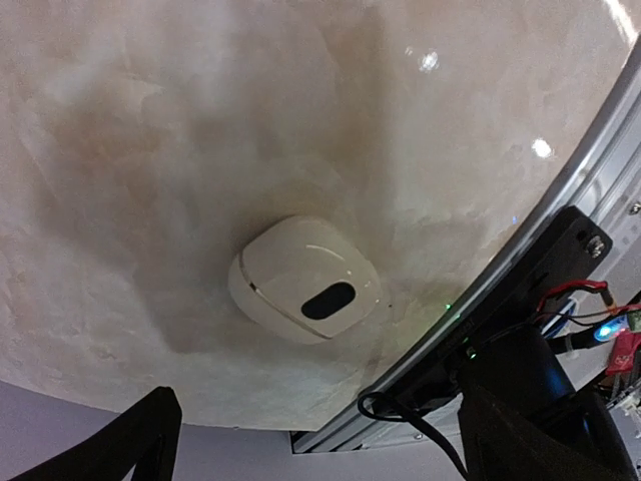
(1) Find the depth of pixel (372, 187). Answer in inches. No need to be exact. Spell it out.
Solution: five inches
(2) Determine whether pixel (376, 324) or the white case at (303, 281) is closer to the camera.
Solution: the white case at (303, 281)
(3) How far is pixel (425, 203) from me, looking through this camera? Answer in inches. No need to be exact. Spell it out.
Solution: five inches
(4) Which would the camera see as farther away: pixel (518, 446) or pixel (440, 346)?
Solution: pixel (440, 346)
